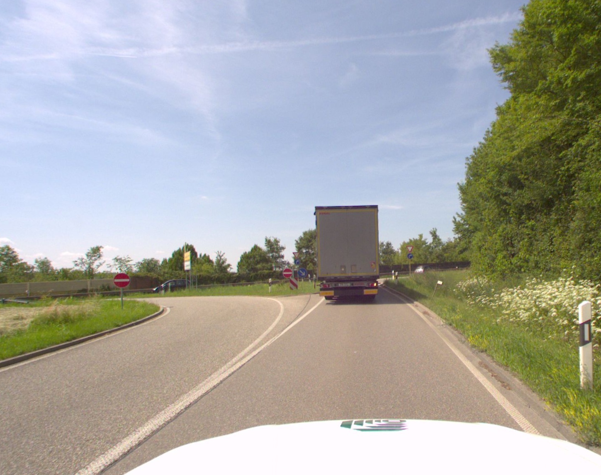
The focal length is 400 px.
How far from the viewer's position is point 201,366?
22.2 feet

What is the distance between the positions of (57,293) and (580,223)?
49094 mm

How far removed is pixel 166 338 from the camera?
32.8 ft

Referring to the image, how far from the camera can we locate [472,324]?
8.78 metres

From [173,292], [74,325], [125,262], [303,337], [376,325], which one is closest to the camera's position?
[303,337]

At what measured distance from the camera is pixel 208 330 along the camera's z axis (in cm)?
1102

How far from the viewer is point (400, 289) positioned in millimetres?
21534

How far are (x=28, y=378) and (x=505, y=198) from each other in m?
17.0

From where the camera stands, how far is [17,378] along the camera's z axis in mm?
6913

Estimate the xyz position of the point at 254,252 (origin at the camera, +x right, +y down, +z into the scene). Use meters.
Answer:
(-7.77, 2.96, 76.47)

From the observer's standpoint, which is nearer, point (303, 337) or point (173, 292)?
point (303, 337)

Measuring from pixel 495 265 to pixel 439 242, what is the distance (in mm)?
56190

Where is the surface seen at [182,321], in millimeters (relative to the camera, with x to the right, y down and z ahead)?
(-3654, 2723, 13659)

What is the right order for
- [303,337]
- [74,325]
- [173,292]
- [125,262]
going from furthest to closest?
[125,262]
[173,292]
[74,325]
[303,337]

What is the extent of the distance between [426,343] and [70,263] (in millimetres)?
53944

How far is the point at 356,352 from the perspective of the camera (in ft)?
23.4

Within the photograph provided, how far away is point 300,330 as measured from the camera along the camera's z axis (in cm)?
1007

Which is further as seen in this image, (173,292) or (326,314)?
(173,292)

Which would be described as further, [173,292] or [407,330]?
[173,292]

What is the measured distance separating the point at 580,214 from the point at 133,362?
1186 cm

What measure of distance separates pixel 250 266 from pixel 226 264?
1023cm

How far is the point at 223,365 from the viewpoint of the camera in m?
6.68

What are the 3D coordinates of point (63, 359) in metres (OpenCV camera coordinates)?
(-4.25, 2.26, 8.15)
